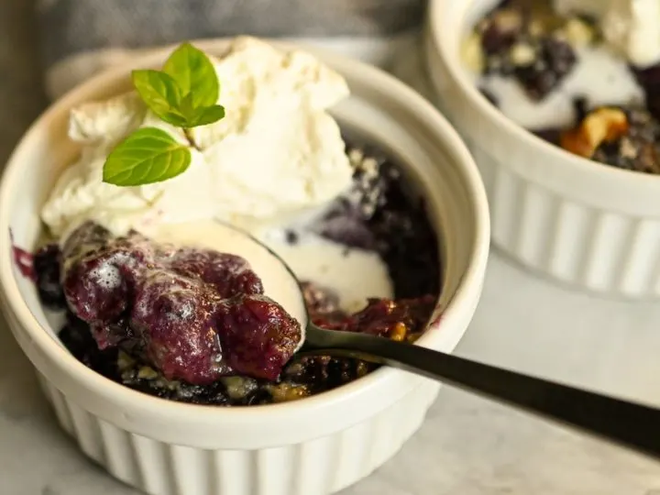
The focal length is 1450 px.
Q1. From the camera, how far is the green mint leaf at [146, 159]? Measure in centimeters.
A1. 25.9 centimetres

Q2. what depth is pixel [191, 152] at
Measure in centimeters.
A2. 26.5 centimetres

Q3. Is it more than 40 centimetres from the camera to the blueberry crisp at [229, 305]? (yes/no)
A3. no

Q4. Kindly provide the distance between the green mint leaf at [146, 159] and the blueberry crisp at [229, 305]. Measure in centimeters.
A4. 3.2 centimetres

